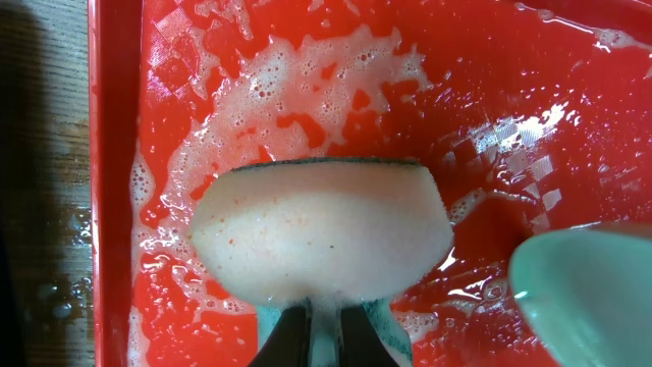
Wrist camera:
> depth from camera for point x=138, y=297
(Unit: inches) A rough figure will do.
7 inches.
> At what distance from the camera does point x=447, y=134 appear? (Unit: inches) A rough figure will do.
7 inches.
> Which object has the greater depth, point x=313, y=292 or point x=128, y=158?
Point x=128, y=158.
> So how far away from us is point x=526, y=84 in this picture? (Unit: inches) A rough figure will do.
7 inches.
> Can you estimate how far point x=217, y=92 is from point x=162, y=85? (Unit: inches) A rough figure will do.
1 inch.
